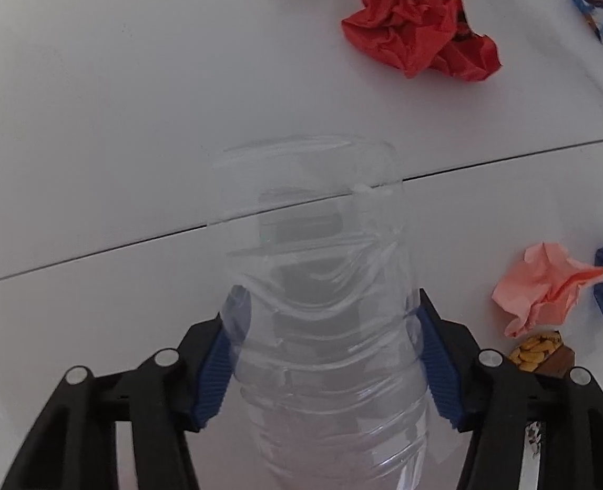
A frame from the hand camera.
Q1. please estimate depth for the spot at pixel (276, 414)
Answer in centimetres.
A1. 9.1 cm

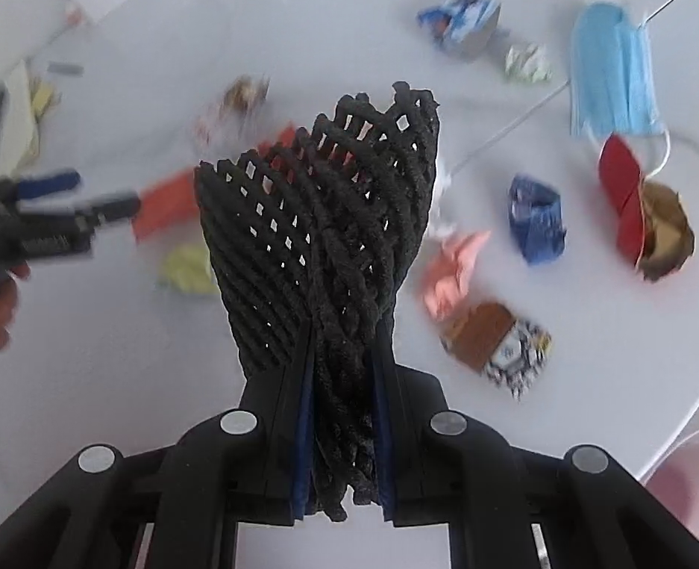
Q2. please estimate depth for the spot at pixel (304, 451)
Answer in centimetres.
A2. 7.8 cm

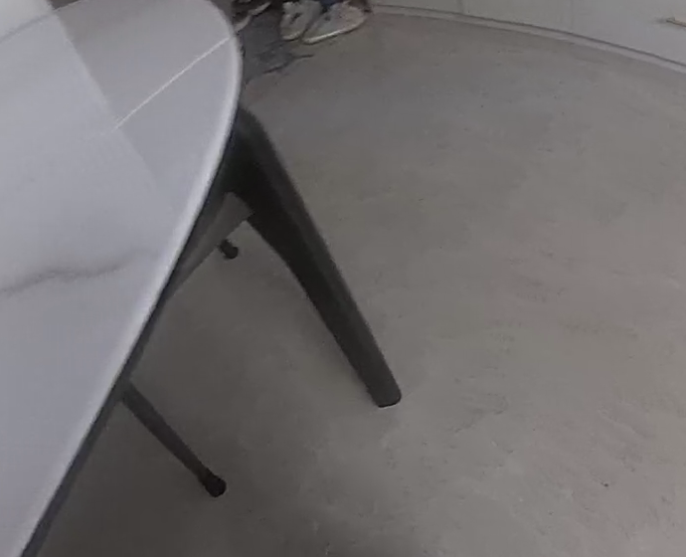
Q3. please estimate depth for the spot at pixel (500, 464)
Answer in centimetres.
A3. 97.2 cm

